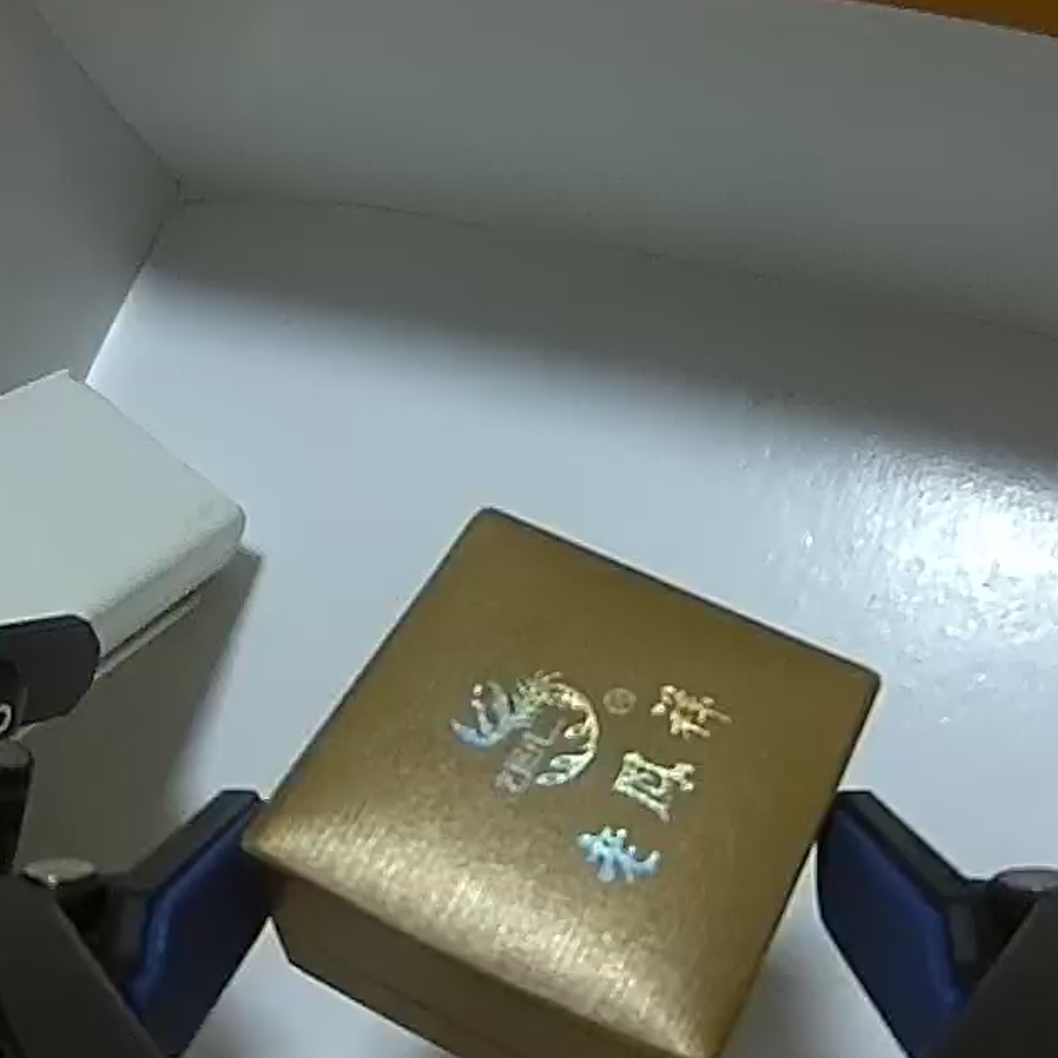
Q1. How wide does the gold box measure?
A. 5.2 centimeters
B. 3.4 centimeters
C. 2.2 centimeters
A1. A.

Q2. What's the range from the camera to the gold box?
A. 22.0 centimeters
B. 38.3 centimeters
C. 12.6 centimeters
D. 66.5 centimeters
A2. C.

